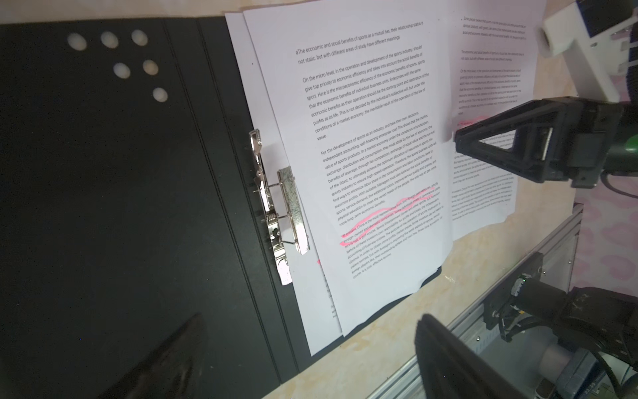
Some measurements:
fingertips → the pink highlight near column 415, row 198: 0.22 m
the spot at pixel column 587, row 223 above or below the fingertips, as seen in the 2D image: above
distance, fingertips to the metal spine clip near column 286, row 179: 0.10 m
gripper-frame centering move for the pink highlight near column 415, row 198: right: 0.13 m, then down: 0.03 m
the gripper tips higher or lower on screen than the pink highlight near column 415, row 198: lower
